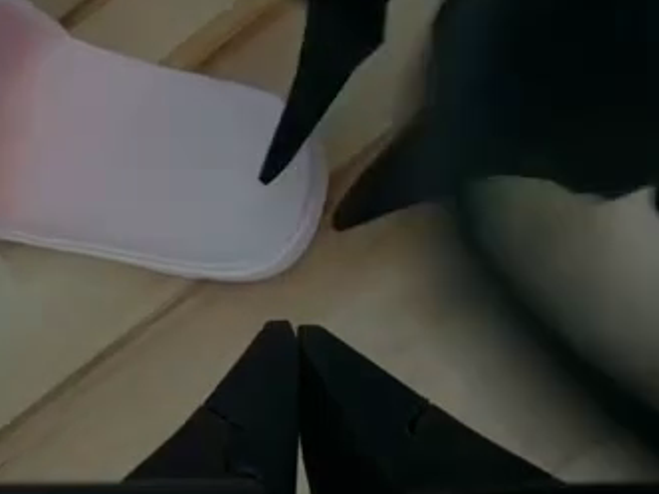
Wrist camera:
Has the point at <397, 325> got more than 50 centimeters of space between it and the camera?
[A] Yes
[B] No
[B] No
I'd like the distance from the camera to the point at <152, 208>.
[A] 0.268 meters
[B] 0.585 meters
[A] 0.268 meters
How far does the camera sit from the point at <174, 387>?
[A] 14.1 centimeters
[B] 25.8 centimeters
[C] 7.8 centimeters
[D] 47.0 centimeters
[B] 25.8 centimeters
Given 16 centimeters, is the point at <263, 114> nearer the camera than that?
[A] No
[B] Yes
[A] No
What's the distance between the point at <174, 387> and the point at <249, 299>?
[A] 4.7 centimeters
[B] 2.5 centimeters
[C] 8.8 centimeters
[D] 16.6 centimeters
[A] 4.7 centimeters
